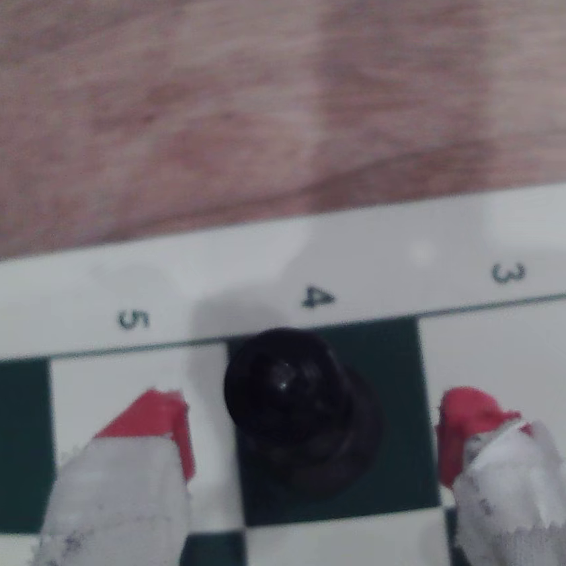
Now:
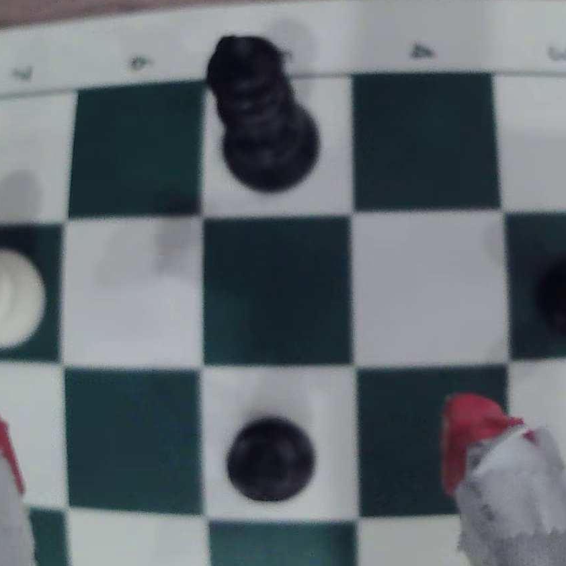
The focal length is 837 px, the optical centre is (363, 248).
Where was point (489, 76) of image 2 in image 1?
[413, 322]
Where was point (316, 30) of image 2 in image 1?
[177, 279]
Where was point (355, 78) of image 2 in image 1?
[230, 344]
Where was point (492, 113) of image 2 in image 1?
[419, 374]
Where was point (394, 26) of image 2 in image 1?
[278, 263]
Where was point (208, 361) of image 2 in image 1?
out of view
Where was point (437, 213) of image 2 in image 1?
[355, 518]
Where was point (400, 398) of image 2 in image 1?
out of view
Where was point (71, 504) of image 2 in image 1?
out of view
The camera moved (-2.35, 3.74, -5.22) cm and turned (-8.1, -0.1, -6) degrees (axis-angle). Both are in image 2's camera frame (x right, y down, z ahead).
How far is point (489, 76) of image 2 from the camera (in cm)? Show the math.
Same point in image 1: (413, 322)
Lens distortion: small
With the camera's turn undone = (413, 322) rotated by (8.1, 0.1, 6) degrees = (413, 209)
Shift in y = 209 - 76 = 133 px
Pixels from centre = 209 - 248 = -39 px
Depth = (focal length · move down - pixels from centre · move ahead) / shift = (837 · 3.74 - (-39) · (-5.22)) / 133 = (3130.38 - 203.58) / 133 = 2926.8 / 133 = 22.0 cm
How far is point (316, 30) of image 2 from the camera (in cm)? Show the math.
Same point in image 1: (177, 279)
Lens distortion: too large to triangulate
Estimated depth ≈ 21.5 cm
